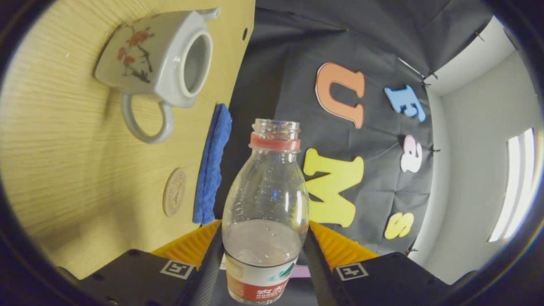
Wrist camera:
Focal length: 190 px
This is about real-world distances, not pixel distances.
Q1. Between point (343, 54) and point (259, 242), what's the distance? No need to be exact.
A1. roughly 110 centimeters

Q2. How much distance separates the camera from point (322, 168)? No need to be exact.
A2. roughly 76 centimeters

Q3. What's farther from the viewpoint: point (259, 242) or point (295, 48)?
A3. point (295, 48)

